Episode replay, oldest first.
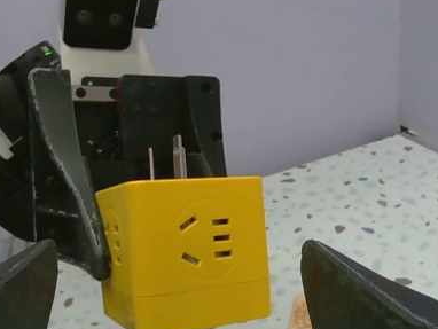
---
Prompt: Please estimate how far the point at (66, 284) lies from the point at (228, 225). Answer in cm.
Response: 54.8

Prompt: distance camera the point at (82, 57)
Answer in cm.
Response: 27.2

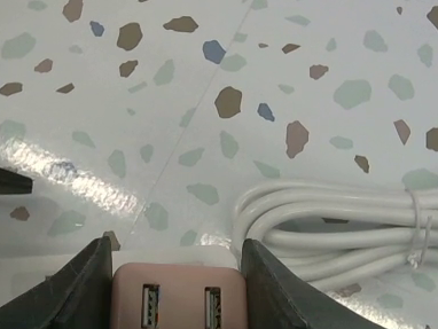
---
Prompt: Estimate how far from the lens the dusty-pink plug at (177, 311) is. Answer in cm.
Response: 12.1

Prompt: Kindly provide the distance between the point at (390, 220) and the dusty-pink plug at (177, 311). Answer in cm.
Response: 12.1

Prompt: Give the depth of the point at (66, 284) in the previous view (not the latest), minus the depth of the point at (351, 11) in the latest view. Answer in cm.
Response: 37.9

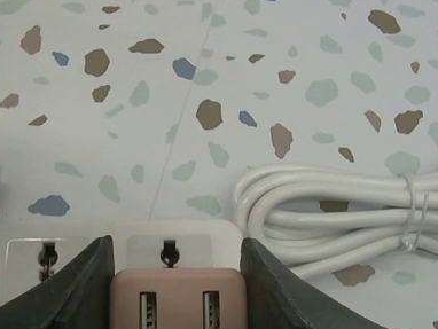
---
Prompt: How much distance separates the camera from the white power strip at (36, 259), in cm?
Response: 17.4

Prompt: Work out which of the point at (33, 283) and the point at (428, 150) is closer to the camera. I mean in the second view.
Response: point at (33, 283)

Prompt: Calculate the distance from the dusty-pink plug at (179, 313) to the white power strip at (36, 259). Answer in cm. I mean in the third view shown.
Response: 8.3

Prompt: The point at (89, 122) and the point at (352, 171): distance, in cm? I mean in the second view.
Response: 14.1

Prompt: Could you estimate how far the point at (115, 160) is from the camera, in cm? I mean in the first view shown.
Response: 26.9

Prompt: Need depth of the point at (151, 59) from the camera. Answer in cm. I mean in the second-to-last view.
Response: 25.8

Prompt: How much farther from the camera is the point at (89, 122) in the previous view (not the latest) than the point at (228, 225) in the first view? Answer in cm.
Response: 6.7

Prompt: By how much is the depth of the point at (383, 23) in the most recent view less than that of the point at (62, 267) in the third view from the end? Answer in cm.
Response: 39.9

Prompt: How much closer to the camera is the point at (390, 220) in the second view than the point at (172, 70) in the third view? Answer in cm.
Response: 5.6

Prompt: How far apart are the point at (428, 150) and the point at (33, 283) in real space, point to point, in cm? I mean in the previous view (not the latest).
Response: 20.2

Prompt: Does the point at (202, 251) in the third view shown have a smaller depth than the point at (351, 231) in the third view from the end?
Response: yes

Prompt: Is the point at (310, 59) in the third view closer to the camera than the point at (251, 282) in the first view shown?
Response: no

